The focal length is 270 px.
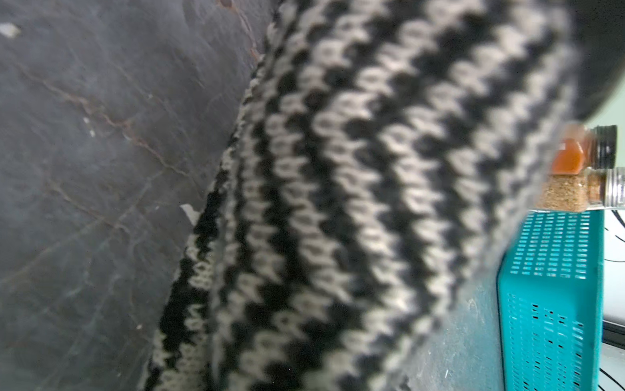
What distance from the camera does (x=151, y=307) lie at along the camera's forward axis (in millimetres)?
84

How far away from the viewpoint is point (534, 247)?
0.439m

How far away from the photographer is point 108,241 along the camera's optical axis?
7.4cm

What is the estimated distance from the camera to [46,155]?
6.3 cm

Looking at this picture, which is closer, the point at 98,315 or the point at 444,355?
the point at 98,315

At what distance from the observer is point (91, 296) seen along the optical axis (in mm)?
72

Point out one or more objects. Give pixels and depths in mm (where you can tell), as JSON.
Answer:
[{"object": "teal basket", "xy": [548, 319], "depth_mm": 422}, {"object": "scarf", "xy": [369, 195]}]

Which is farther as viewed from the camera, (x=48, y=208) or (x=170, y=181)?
(x=170, y=181)

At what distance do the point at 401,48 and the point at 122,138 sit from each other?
7.7 cm

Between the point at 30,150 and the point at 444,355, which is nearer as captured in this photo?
the point at 30,150

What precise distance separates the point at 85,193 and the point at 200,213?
34 millimetres

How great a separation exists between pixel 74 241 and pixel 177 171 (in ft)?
0.108

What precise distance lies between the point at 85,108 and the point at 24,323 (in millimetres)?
54

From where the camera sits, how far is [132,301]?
3.16 inches

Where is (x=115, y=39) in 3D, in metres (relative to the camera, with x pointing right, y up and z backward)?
(-0.057, 0.042, -0.071)

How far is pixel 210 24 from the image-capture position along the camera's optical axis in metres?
0.091

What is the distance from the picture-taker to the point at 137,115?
7.7 centimetres

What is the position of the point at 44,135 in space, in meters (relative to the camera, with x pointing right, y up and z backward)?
(-0.069, 0.014, -0.062)
